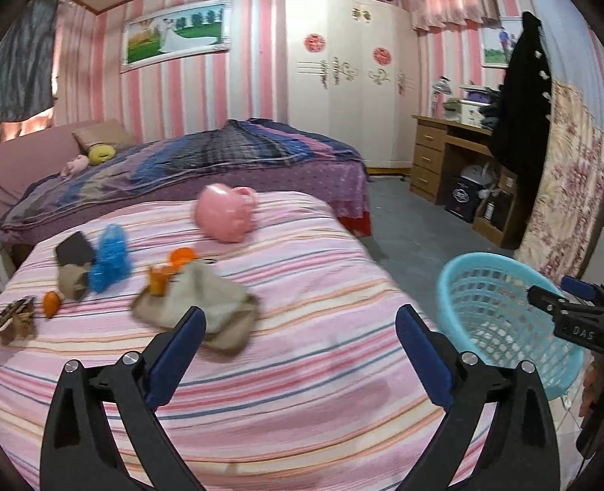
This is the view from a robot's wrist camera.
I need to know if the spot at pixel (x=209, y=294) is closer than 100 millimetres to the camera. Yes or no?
No

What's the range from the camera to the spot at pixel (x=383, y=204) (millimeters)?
Approximately 1820 millimetres

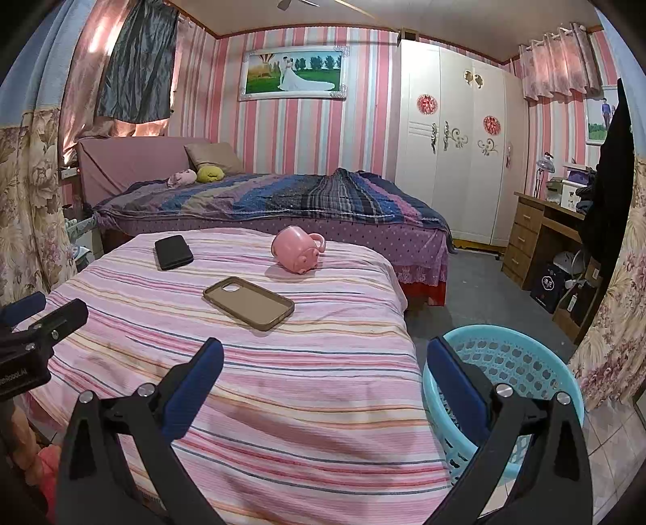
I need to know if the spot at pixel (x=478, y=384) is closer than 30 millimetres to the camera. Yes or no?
No

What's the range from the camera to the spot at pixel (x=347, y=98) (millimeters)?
Approximately 2444 millimetres

